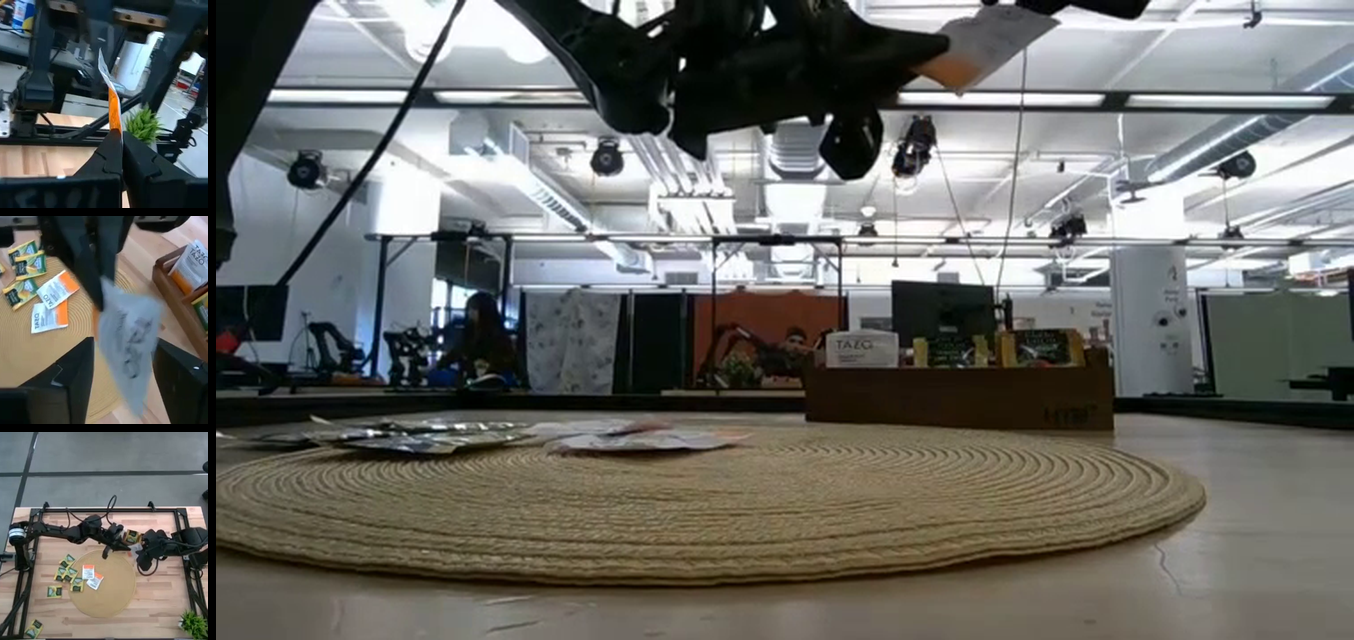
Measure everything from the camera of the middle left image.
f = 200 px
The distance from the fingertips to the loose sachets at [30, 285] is 39.7 cm.
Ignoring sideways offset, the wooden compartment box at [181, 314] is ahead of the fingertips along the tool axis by 22.1 cm.
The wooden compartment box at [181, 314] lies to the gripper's right.
